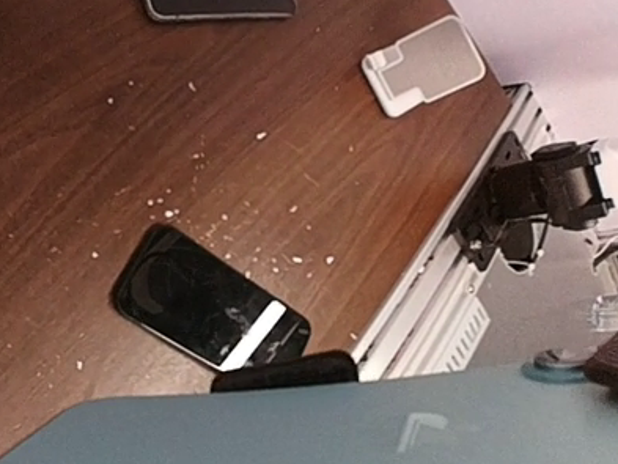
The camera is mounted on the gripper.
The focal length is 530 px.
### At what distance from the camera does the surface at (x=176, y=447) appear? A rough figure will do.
9 centimeters.

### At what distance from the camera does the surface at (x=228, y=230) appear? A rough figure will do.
39 centimeters.

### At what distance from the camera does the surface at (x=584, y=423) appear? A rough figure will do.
8 centimeters.

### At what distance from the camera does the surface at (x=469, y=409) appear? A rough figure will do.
9 centimeters.

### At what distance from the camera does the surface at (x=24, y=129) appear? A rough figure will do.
31 centimeters.

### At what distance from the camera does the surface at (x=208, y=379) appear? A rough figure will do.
36 centimeters.

